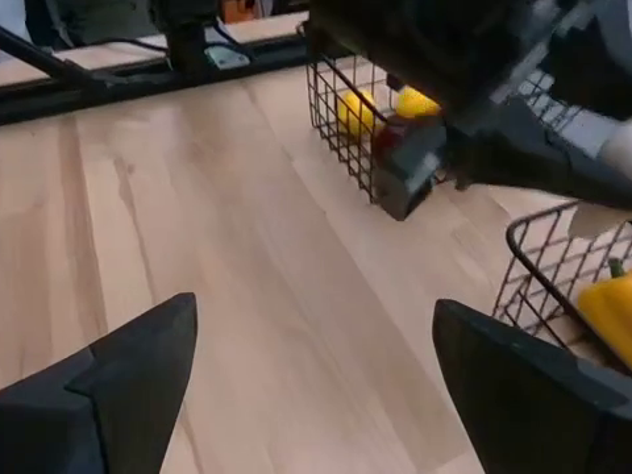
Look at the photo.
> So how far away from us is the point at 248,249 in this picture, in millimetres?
423 mm
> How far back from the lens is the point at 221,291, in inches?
15.3 in
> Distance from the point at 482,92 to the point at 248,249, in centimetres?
27.0 cm
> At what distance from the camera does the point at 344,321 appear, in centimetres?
37.9 cm
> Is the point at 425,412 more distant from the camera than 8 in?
yep
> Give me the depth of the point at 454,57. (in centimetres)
21.9 cm
